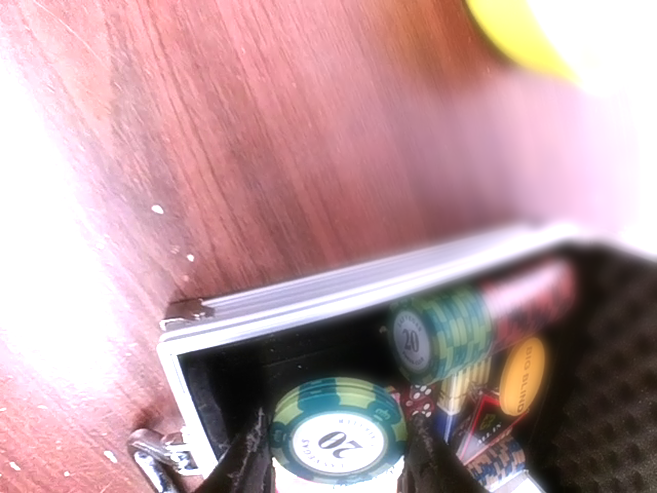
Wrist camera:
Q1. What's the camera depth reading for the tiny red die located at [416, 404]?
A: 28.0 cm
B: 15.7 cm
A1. B

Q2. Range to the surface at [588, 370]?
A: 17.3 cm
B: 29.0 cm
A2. A

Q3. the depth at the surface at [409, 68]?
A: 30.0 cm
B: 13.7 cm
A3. B

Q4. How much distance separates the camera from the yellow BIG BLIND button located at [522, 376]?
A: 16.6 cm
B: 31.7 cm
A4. A

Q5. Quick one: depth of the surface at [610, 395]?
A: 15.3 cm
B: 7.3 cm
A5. A

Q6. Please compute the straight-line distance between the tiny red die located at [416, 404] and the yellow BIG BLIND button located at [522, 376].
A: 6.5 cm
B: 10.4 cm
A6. A

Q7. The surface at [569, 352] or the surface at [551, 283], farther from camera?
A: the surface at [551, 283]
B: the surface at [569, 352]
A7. B

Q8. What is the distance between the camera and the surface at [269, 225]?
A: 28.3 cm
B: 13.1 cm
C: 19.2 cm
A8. B

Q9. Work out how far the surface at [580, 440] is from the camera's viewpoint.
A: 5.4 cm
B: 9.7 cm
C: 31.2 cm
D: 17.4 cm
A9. D

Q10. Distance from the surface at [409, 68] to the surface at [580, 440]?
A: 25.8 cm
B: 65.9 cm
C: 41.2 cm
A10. A

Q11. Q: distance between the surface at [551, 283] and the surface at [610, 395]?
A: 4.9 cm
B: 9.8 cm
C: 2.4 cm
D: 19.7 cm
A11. B

